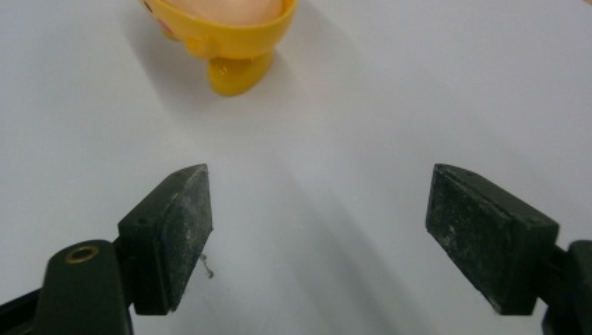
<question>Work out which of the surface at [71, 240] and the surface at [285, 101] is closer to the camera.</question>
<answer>surface at [71, 240]</answer>
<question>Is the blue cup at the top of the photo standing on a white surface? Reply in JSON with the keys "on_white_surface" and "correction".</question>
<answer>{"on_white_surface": true, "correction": "The cup is yellow, not blue."}</answer>
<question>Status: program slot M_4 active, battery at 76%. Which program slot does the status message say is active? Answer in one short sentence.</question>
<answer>The active program slot is M_4.</answer>
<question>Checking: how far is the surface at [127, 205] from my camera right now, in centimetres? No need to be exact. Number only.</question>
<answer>15</answer>
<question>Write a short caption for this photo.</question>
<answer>Dark gripper jaws open near a small footed cup</answer>
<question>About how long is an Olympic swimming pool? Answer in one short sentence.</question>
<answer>An Olympic swimming pool is 50 metres long.</answer>
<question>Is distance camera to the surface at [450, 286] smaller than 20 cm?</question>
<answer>Yes</answer>
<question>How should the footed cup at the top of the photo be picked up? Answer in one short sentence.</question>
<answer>Grip it gently by its sides and keep it upright so that what's inside doesn't fall out.</answer>
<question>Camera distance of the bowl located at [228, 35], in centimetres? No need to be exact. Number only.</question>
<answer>13</answer>
